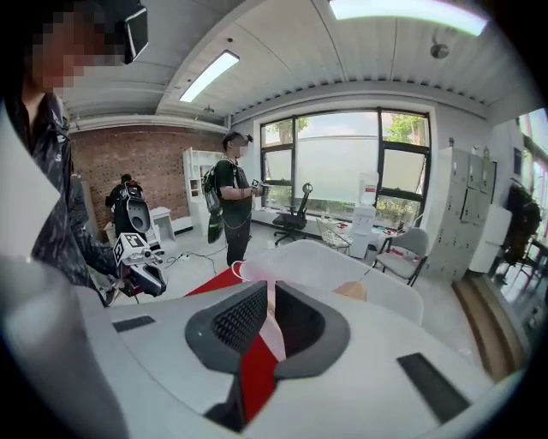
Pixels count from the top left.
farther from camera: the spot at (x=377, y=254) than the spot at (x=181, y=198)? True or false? False.
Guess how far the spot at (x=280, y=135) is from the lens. The spot at (x=280, y=135) sits about 280 centimetres away.
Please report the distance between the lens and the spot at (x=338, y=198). Somewhere near 251 centimetres.
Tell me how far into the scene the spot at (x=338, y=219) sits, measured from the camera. It's about 258 centimetres away.
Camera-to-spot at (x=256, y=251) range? Estimated at 225 centimetres.
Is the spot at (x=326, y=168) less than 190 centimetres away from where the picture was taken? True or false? False.
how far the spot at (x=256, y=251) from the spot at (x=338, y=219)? It comes to 180 centimetres.
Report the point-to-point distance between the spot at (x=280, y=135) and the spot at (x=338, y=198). Around 198 centimetres, point to point.
